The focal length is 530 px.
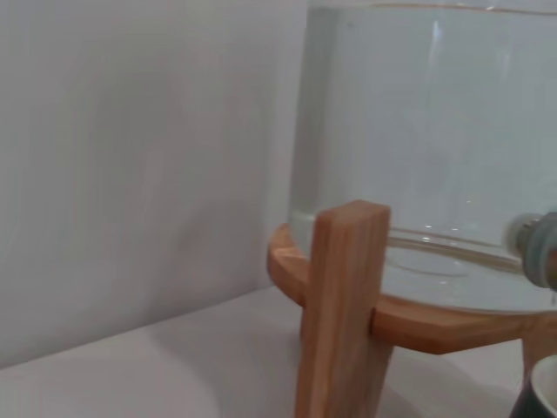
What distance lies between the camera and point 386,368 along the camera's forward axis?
0.227 m

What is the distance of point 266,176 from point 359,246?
10.45 inches

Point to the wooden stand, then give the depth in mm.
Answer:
[342,306], 184 mm

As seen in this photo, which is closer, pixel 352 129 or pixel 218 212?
pixel 352 129

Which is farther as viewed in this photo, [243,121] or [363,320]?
[243,121]

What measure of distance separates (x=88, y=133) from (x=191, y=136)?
0.250 ft

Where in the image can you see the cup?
(545, 396)

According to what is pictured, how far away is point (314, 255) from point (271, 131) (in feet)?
0.861

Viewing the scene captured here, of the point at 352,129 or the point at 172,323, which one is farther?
the point at 172,323

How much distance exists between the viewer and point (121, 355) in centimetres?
34.4

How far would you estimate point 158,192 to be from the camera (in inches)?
14.82

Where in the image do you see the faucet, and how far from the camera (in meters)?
[541, 245], 0.196 meters

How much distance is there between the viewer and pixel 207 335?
1.237ft

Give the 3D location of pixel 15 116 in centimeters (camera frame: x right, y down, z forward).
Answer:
(-14.4, -5.3, 29.9)

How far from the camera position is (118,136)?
13.55 inches

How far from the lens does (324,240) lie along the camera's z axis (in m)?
0.178

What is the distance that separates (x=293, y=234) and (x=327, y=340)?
8.3cm

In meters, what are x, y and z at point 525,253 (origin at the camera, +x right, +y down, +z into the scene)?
(0.095, 0.016, 0.201)

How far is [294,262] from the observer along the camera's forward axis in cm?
24.1

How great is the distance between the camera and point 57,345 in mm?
356
